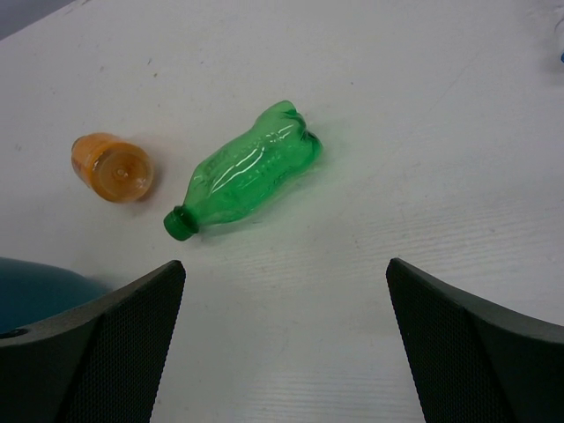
Question: Seen from the camera, does reaching the small orange bottle at x=112, y=166 from its left put the hand between the green bottle at x=251, y=173 and the small orange bottle at x=112, y=166?
Answer: no

Question: If someone behind the camera can't find the green bottle at x=251, y=173, should I say check to the left or right of the small orange bottle at x=112, y=166?
Answer: right

